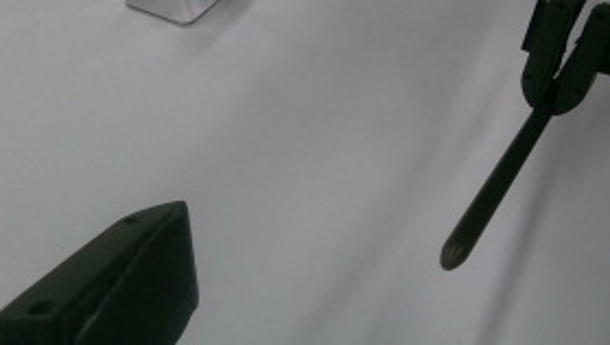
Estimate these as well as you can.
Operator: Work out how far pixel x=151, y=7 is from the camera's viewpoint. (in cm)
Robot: 32.8
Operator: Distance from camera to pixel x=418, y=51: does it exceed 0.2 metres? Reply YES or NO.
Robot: YES
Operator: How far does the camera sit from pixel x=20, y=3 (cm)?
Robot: 35.3
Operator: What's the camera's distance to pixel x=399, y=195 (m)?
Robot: 0.229
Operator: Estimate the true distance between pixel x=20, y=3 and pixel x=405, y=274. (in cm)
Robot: 32.1
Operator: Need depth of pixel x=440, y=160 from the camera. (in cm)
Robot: 23.9
